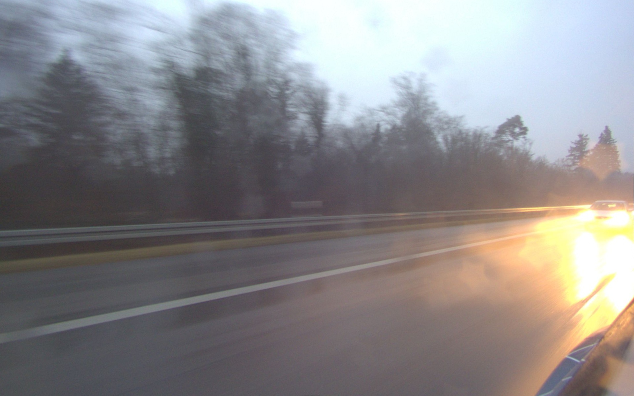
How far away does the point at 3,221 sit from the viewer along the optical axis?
1272 cm

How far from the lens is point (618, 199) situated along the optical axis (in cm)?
1656

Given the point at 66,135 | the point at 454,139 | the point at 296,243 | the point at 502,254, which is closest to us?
the point at 502,254

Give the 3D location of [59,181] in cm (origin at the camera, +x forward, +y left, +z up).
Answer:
(1351, 1043, 52)

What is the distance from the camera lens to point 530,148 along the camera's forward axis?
248ft

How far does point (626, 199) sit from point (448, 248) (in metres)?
13.7

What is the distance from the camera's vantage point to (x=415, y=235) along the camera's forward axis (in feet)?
40.9

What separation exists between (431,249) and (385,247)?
128 centimetres

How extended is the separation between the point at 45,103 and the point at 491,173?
42.2 m

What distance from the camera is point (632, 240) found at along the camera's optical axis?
11.7m

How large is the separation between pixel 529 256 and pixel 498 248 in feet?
3.44

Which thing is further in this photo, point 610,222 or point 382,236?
point 610,222

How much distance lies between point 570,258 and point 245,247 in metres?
8.41

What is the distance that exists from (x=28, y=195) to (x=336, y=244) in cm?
1183

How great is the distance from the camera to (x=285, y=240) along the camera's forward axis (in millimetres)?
10793

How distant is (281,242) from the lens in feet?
34.1

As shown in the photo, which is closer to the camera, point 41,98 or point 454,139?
point 41,98

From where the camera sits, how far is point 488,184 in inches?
1628

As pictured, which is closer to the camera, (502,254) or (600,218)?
(502,254)

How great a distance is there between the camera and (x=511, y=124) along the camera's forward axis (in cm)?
7195

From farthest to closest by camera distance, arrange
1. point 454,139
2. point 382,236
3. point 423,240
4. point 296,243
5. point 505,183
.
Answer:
point 454,139 → point 505,183 → point 382,236 → point 423,240 → point 296,243

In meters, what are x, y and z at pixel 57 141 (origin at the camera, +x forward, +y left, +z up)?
(13.32, 10.36, 2.08)

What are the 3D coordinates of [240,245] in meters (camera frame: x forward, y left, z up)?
(9.63, 2.11, -1.45)
